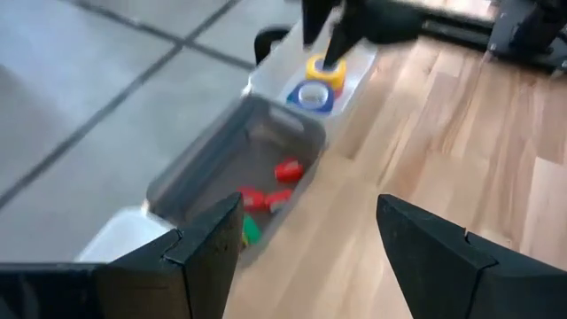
The grey bin located at (x=239, y=173) — depth, in cm? Round it.
43 cm
Say the depth of the spot at (x=222, y=93). Use cm. Round it.
179 cm
Tell me the distance from the viewpoint to the spot at (x=304, y=149). Use cm. Round it.
43 cm
What is the direct line distance between the grey bin located at (x=239, y=173) and the spot at (x=384, y=225), in cm? Round it.
34 cm
Report the depth value at the spot at (x=384, y=225). Use cm. Round it.
10 cm
By how much does the camera's distance to the spot at (x=114, y=134) exceed its distance to the spot at (x=461, y=236), in cm? Round it.
160 cm
